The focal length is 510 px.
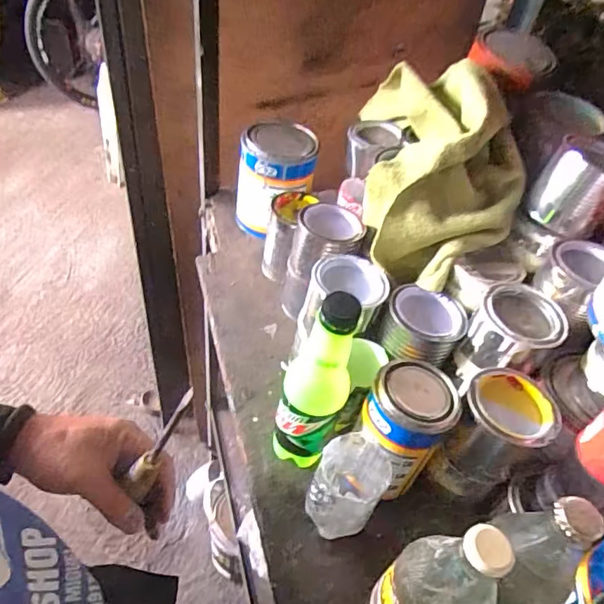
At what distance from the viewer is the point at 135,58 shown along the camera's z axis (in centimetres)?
79.7

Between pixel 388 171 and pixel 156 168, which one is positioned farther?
pixel 156 168

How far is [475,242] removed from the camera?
0.505m

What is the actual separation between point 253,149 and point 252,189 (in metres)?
0.062

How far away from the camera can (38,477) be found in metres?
0.376

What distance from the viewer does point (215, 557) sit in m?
1.188

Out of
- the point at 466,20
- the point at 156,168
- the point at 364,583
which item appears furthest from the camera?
the point at 156,168

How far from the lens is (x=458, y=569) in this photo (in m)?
0.312

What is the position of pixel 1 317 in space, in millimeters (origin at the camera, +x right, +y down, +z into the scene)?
(-1058, 56, 1782)

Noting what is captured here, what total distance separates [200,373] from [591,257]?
0.942 m

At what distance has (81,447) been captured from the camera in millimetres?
388

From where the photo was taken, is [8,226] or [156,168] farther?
[8,226]

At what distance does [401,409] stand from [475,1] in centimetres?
64.0

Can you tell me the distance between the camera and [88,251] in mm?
2043

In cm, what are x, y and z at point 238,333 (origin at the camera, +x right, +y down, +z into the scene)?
(-7.6, 3.8, 60.5)

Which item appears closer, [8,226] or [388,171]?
[388,171]

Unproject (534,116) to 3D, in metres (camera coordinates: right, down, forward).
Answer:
(0.270, -0.214, 0.594)

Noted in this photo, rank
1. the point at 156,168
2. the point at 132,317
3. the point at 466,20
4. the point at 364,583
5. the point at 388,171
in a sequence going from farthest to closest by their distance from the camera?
1. the point at 132,317
2. the point at 156,168
3. the point at 466,20
4. the point at 388,171
5. the point at 364,583

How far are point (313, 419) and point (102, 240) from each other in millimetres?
1869

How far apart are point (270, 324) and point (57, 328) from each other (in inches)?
54.92

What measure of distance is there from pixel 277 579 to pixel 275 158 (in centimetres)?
47.3

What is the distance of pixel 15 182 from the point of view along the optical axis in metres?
2.400

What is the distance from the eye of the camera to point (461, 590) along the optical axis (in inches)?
12.13
